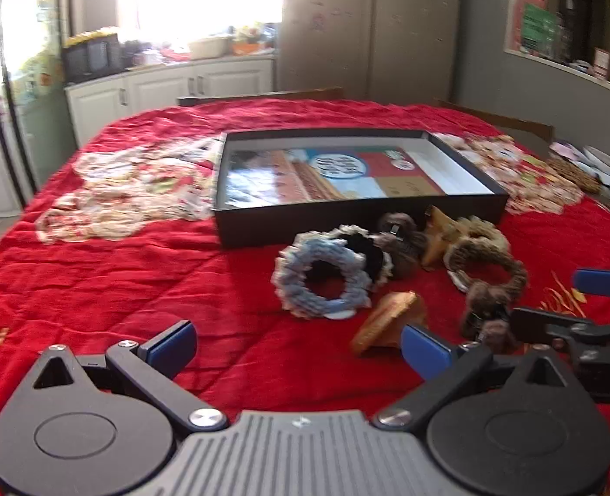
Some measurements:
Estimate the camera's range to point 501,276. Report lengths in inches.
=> 10.3 inches
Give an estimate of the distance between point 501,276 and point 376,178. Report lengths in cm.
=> 20.0 centimeters
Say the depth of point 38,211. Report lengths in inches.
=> 12.9 inches
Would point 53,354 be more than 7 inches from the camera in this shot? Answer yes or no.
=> No
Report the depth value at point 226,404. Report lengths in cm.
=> 17.6 centimeters
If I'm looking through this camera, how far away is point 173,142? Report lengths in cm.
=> 50.8 centimeters
